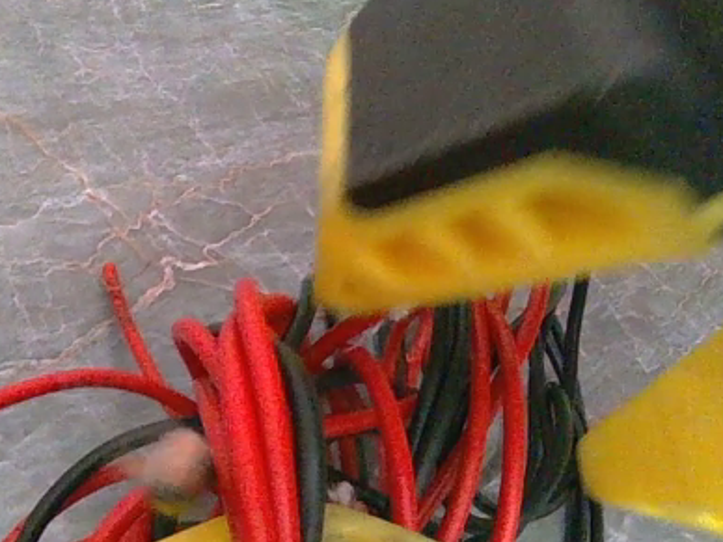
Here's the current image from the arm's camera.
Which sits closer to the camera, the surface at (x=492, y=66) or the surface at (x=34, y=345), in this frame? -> surface at (x=492, y=66)
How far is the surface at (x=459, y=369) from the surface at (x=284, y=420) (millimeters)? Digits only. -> 65
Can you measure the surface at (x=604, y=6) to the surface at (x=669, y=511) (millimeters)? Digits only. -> 121
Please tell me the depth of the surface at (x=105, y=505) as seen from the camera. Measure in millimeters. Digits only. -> 147
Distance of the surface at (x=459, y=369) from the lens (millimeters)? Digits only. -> 135
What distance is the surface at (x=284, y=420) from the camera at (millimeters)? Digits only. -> 75
